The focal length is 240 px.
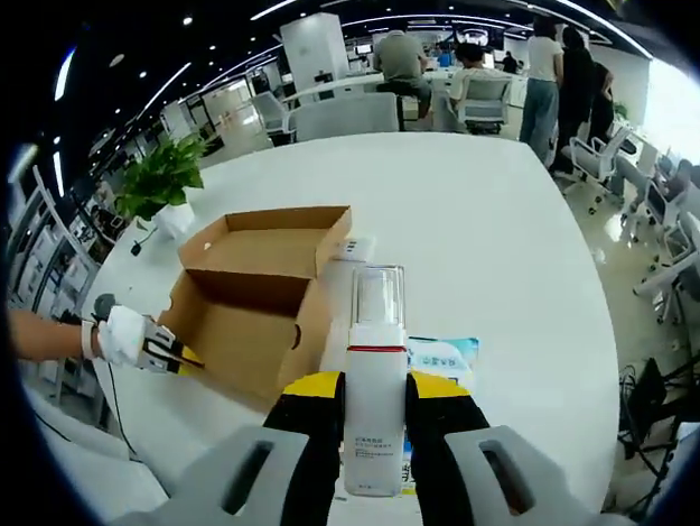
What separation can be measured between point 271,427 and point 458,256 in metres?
0.38

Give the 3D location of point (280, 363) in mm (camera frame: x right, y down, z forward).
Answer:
(-105, 149, 318)

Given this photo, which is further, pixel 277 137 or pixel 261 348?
pixel 277 137

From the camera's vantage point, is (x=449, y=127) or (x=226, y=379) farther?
(x=449, y=127)

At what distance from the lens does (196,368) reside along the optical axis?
1.100ft

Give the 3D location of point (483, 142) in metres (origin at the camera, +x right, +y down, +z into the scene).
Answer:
(0.442, -0.409, 0.631)

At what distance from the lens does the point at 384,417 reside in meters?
0.09

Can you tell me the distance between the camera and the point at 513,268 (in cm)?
32.5

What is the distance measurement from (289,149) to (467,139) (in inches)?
27.36

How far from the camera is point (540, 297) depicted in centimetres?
27.9

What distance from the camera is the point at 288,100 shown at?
2605 millimetres

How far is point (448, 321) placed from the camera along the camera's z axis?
0.30 meters

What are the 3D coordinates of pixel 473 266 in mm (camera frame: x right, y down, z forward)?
(200, 5, 349)

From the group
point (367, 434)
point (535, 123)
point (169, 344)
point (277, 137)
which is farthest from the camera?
point (277, 137)

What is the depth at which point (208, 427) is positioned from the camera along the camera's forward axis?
0.26m

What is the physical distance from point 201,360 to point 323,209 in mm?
357

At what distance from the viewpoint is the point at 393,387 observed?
9.6 centimetres

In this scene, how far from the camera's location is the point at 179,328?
0.34m

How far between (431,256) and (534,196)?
13.27 inches

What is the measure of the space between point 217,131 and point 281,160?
16.985 ft

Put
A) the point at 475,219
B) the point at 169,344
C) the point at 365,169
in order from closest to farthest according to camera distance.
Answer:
1. the point at 169,344
2. the point at 475,219
3. the point at 365,169

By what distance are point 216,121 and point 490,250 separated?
633.6 cm

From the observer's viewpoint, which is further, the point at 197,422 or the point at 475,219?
the point at 475,219
